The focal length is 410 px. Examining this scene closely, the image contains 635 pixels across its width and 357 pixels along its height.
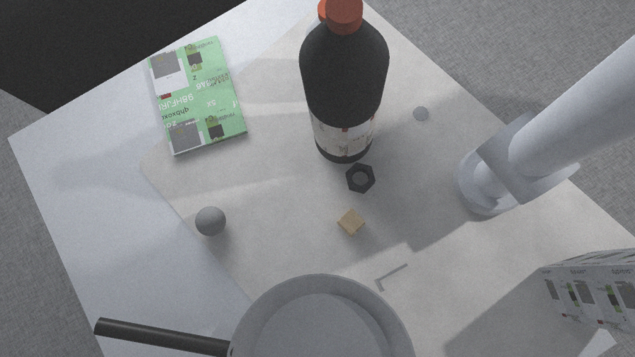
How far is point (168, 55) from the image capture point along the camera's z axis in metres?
0.661

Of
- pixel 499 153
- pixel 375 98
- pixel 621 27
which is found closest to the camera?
pixel 375 98

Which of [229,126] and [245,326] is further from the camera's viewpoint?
[229,126]

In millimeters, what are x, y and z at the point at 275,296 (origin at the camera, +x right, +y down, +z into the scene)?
(-56, 157, 546)

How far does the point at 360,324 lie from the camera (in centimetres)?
55.7

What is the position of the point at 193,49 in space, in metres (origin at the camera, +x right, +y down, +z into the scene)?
(-0.199, -0.207, 0.660)

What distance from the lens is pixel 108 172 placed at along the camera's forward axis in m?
0.635

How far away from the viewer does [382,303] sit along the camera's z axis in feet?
1.725

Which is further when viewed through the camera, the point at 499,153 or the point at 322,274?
the point at 322,274

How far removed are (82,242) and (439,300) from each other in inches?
20.63

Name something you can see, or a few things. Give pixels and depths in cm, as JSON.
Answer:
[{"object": "ball", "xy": [210, 221], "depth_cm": 56.3}, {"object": "nut", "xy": [363, 169], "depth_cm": 59.3}, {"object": "cube", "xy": [351, 222], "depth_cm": 56.4}, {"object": "hex key", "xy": [388, 275], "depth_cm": 57.0}]

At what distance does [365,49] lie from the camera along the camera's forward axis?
355mm

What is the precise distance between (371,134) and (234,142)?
21.8 centimetres

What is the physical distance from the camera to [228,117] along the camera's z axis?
63.0 cm

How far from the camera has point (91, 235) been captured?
0.614 m

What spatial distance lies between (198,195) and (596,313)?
532 mm

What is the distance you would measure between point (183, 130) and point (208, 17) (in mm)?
377

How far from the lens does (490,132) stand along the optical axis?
2.004 feet
